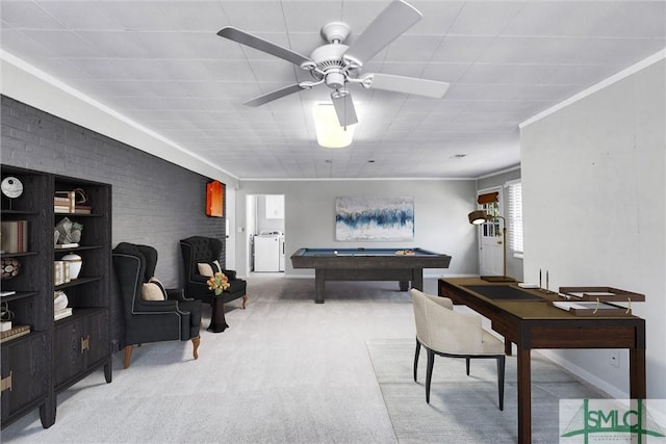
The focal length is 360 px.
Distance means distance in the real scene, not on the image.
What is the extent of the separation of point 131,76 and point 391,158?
4034 millimetres

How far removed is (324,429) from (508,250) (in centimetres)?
617

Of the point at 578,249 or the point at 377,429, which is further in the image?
the point at 578,249

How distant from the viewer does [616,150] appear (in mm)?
2652

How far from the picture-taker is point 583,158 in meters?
2.98

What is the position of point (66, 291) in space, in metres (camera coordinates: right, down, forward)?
(-2.11, 0.55, 2.88)

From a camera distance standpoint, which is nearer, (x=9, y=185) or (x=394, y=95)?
(x=9, y=185)

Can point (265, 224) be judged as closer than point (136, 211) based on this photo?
No

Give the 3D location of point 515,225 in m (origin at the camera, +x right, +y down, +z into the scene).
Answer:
(3.49, 0.06, 6.93)

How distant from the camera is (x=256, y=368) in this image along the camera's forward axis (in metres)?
3.14

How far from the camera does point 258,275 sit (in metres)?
8.67

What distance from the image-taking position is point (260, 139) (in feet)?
14.8

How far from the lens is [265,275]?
28.4 ft

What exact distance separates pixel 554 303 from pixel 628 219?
3.01 feet

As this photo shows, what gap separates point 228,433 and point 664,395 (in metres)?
2.72

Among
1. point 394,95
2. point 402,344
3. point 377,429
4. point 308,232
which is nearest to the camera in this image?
point 377,429

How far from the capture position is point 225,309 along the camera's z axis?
5.29m

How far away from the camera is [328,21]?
188 cm

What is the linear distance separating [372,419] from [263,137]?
3286 millimetres

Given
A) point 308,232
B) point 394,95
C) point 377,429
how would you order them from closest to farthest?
point 377,429 < point 394,95 < point 308,232

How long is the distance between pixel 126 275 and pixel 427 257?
400cm

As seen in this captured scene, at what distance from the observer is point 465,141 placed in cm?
471

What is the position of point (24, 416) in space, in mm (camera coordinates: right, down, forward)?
(-1906, 1202, 2242)
